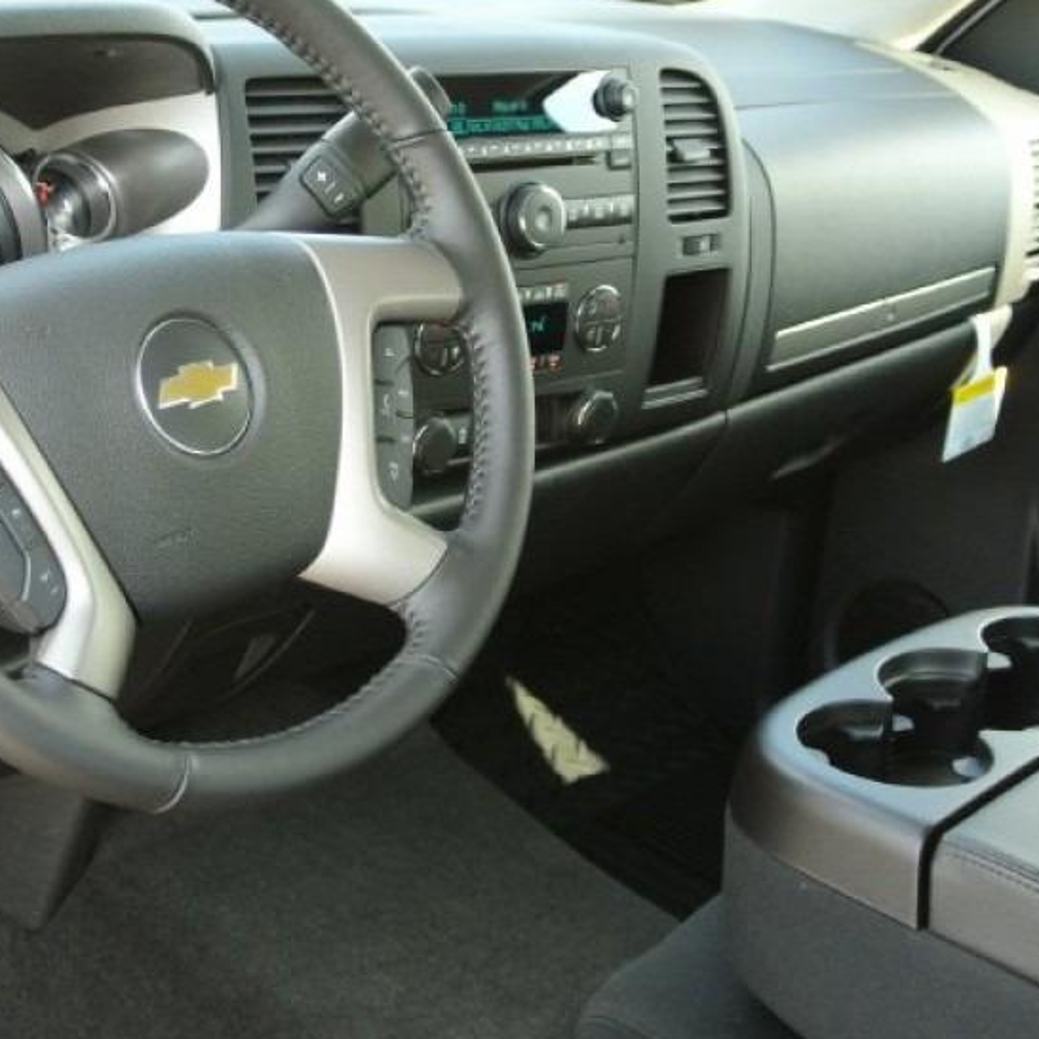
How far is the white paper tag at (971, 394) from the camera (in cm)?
254.1
